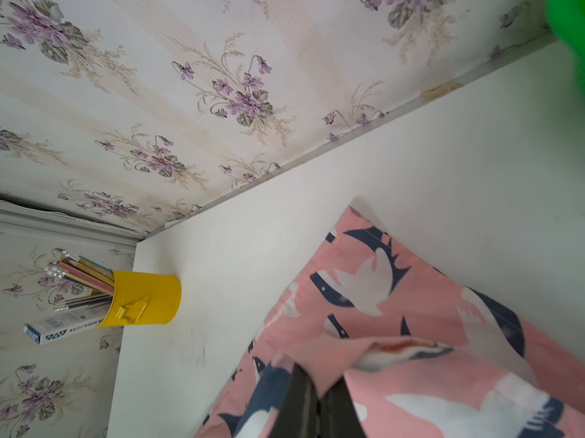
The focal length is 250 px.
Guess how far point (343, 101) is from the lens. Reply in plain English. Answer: The distance from the camera to point (343, 101) is 13.4 inches.
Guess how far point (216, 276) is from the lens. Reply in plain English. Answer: The distance from the camera to point (216, 276) is 17.6 inches.
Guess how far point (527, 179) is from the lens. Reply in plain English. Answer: The distance from the camera to point (527, 179) is 8.8 inches.
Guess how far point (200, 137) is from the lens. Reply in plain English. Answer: The distance from the camera to point (200, 137) is 15.8 inches.
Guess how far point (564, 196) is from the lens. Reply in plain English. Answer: The distance from the camera to point (564, 196) is 8.1 inches.
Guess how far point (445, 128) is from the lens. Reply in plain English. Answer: The distance from the camera to point (445, 128) is 11.1 inches.
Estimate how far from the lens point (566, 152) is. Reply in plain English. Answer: The depth of point (566, 152) is 8.3 inches.
